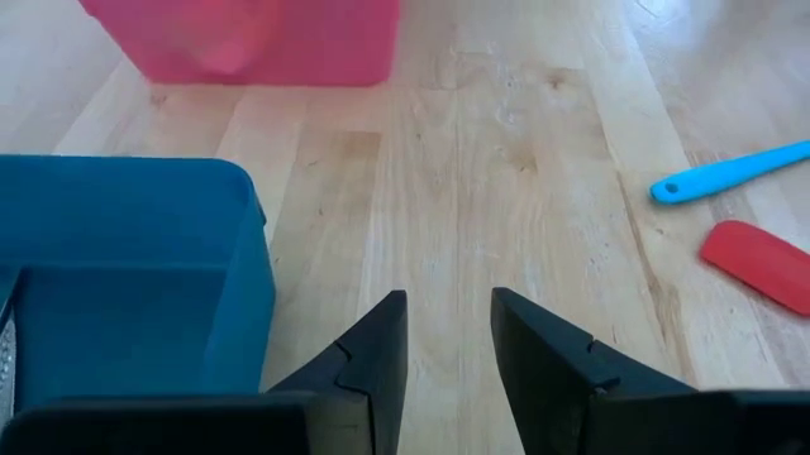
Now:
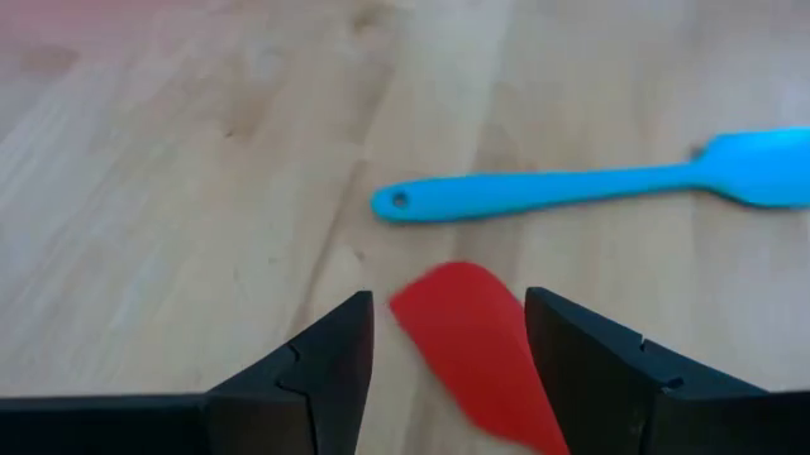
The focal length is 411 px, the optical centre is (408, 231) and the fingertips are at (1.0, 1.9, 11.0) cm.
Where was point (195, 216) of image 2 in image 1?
[536, 227]
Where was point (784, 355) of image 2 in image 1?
out of view
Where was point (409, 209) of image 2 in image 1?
[679, 193]
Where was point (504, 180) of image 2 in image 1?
[724, 164]
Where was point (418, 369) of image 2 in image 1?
[742, 290]
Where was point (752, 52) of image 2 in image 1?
out of view
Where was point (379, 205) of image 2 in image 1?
[658, 195]
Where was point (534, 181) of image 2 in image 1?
[740, 163]
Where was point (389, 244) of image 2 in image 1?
[673, 219]
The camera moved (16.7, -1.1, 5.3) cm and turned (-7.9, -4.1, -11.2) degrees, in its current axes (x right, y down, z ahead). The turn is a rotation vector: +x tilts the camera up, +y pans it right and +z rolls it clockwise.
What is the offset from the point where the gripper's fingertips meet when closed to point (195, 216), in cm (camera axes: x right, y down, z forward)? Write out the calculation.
Match in image 1: (536, 227)
Lens distortion: small
With the camera's turn undone = (536, 227) rotated by (7.9, 4.1, 11.2) degrees = (574, 198)
Shift in x = 574 - 195 = 379 px
Pixels from centre = 574 - 408 = 166 px
Depth = (focal length · move right - pixels from centre · move ahead) / shift = (411 · 16.7 - 166 · 5.3) / 379 = (6863.7 - 879.8) / 379 = 5983.9 / 379 = 15.8 cm
Right of the camera = (x - centre x) · depth / focal length = (195 - 408) · 15.8 / 411 = -8.2 cm
Down from the camera = (y - centre y) · depth / focal length = (216 - 231) · 15.8 / 411 = -0.6 cm
From the fingertips = (right, down, depth) - fingertips = (-8.2, -0.6, 15.8) - (1.0, 1.9, 11.0) = (-9.2, -2.5, 4.8) cm
Would the fingertips close on that exact spot? no
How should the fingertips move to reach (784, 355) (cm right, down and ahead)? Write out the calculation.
Match in image 1: out of view, so can't triangulate
Depth by eye ≈ 14.6 cm
Right of the camera ≈ 13.5 cm
Down from the camera ≈ 4.5 cm
From the fingertips = (right, down, depth) - fingertips = (13.5, 4.5, 14.6) - (1.0, 1.9, 11.0) = (12.5, 2.6, 3.6) cm
Would the fingertips close on that exact spot? no
